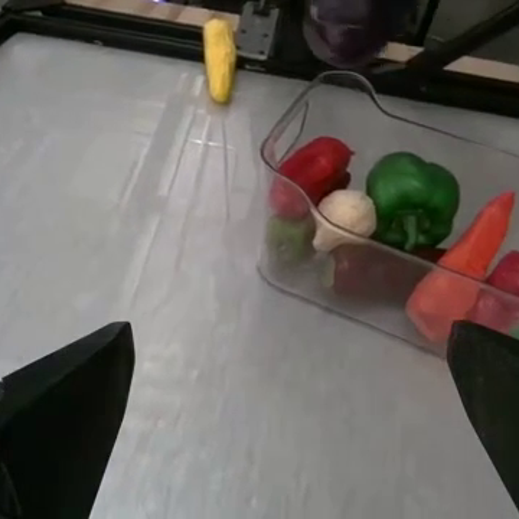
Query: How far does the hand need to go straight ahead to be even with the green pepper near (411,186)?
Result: Roughly 24.4 cm.
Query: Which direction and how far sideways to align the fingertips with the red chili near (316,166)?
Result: 4.0 cm to the right, more or less.
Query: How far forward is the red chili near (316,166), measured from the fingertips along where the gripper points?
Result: I'd say 26.0 cm.
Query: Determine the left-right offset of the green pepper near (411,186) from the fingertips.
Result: 10.8 cm to the right, roughly.
